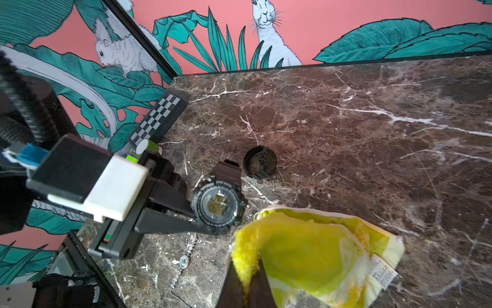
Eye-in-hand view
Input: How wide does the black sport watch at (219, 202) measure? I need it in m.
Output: Approx. 0.05 m
